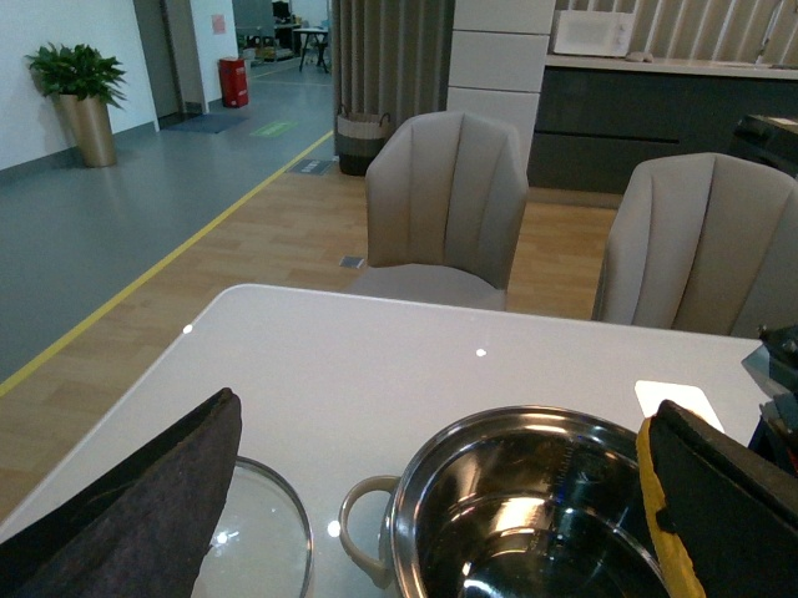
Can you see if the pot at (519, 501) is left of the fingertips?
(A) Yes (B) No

(B)

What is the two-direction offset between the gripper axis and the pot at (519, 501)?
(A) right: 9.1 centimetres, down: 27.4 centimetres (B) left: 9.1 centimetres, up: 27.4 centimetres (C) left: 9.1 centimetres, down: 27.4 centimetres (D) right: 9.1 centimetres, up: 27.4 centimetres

(A)

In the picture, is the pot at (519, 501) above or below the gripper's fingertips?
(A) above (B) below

(B)

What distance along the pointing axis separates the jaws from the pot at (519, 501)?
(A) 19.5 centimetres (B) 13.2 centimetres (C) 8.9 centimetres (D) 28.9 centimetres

(A)

